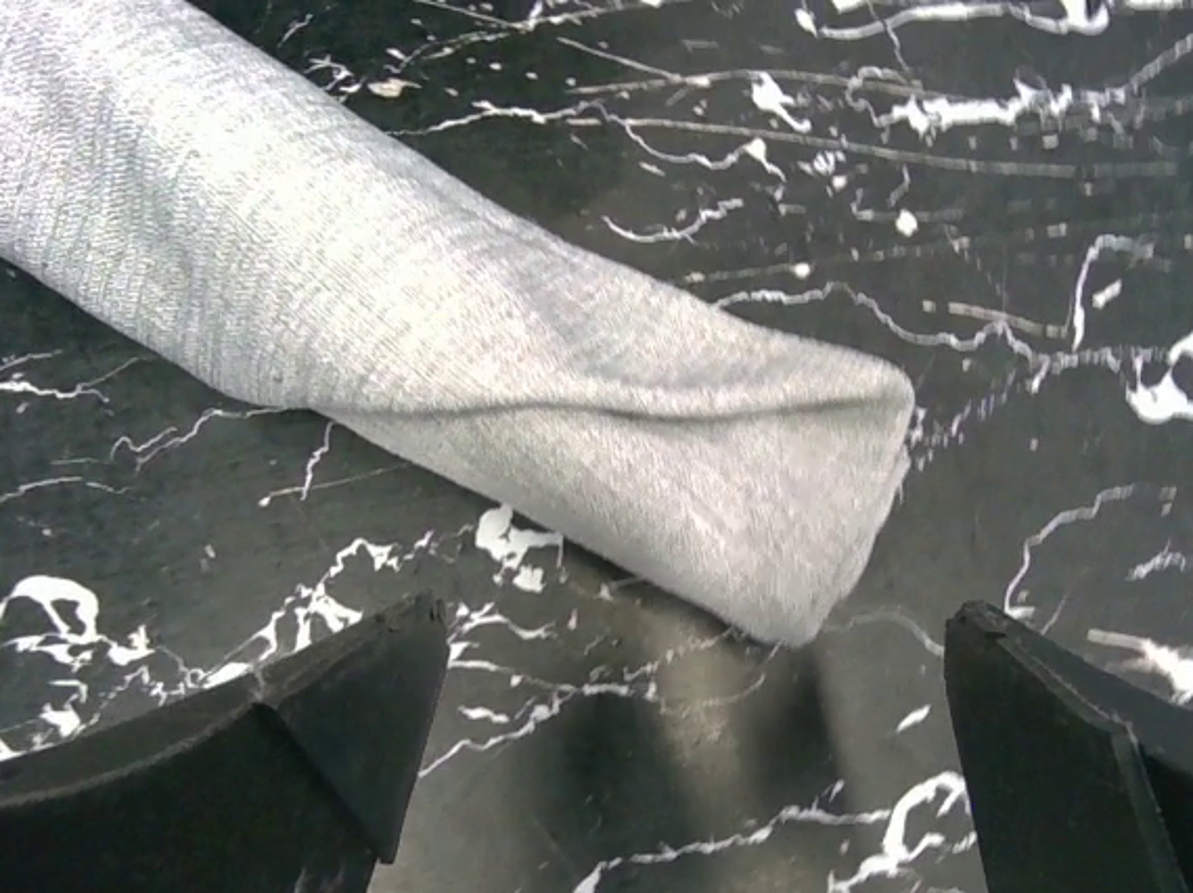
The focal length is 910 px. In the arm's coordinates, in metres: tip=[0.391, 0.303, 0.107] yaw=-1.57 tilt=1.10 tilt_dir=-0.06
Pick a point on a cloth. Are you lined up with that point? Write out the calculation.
Cloth: at (82, 130)
Spot straight below the gripper: (654, 656)
Error right in the picture ≈ -0.118 m
Error up in the picture ≈ 0.098 m
Picture right, in the arm's axes = (cos(yaw), sin(yaw)) = (cos(-1.57), sin(-1.57)) = (0.001, -1.000)
Picture up, in the arm's axes = (-sin(yaw), cos(yaw)) = (1.000, 0.001)
Move = error right · picture right + error up · picture up = -0.118 · (0.001, -1.000) + 0.098 · (1.000, 0.001) = (0.098, 0.118) m
New position = tip + move = (0.391, 0.303) + (0.098, 0.118) = (0.489, 0.421) m
Distance to move = √(0.098² + 0.118²) = 0.153 m
Lined up (within 0.02 m)? 0.153 ≥ 0.02, so no
